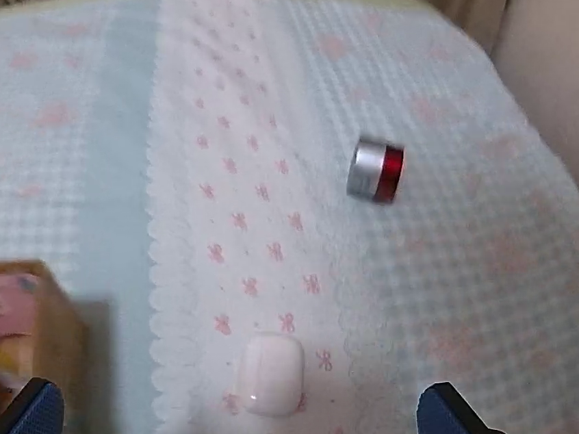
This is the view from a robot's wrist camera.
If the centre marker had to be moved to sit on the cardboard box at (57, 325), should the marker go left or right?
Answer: Left
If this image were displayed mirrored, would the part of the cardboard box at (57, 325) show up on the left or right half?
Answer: Right
